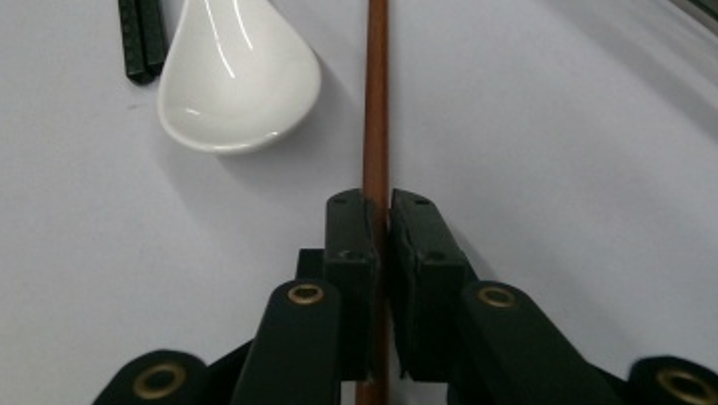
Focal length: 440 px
Q: Is the camera closer to the spot at pixel (362, 275) than to the white spoon at (239, 57)? Write 1 for yes and 0 for no.
A: 1
Q: how far away is the white spoon at (239, 57) from the white worktop at (31, 253)
Measure in inches.
A: It's about 3.0in.
Q: the depth at the white worktop at (31, 253) in inches?
A: I'd say 4.3in.
Q: Give me the range from the camera to the brown chopstick at (374, 83). Measure in inches.
A: It's 5.0in away.
Q: When you look at this picture and think about how far things are from the camera, which would you say is nearer, the spot at pixel (253, 25) or the spot at pixel (321, 309)?
A: The spot at pixel (321, 309) is closer to the camera.
Q: Next, the distance between the spot at pixel (362, 275) and the brown chopstick at (374, 83). Measure in inches.
A: roughly 2.9in
